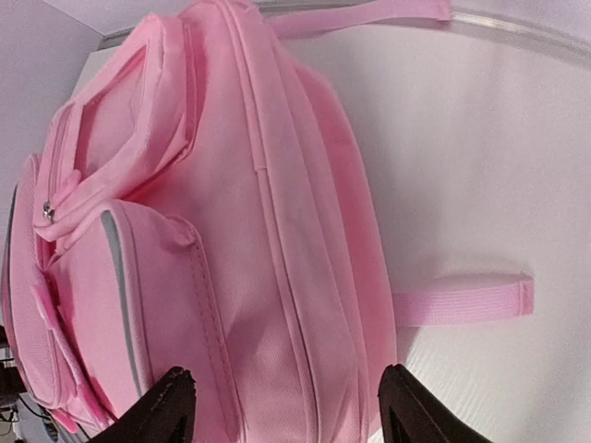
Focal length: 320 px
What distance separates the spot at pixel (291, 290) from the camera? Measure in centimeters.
13.0
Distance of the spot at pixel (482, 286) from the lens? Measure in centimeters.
20.3
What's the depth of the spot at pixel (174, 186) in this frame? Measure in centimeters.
15.7
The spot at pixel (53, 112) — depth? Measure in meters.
0.567
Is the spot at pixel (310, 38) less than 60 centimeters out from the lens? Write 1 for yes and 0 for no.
1
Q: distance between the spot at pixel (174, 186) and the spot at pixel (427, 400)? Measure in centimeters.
14.5
